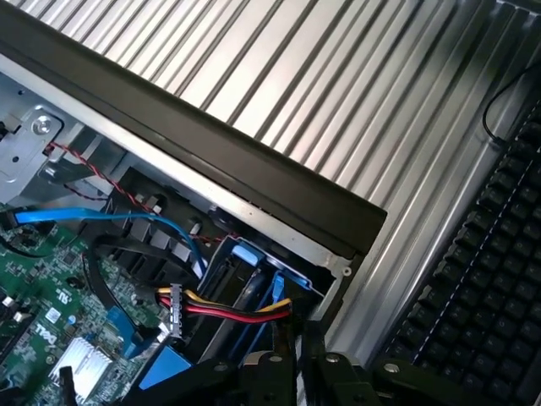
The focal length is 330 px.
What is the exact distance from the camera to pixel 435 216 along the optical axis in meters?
0.349

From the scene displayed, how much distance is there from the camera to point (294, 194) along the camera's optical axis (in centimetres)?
19.0

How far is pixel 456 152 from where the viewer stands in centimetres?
36.4

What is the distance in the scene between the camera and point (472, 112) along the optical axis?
0.373 metres

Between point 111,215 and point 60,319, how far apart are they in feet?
0.599

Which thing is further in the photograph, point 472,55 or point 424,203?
point 472,55

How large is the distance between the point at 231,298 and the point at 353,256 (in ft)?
0.249

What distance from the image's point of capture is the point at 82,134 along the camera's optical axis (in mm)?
224

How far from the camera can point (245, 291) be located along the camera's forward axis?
200 millimetres

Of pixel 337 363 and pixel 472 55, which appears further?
pixel 472 55

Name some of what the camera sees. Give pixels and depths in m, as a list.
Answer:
- board (51,296): 0.342 m

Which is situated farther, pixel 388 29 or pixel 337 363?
pixel 388 29

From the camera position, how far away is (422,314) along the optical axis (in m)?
0.296

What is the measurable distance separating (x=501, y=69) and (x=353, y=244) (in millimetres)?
351

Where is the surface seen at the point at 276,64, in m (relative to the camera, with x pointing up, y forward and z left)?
(0.176, 0.410, -0.009)

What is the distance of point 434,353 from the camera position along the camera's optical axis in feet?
0.942

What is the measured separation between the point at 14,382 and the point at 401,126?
1.587ft

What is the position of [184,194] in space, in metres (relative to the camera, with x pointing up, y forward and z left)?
(0.010, 0.269, 0.069)
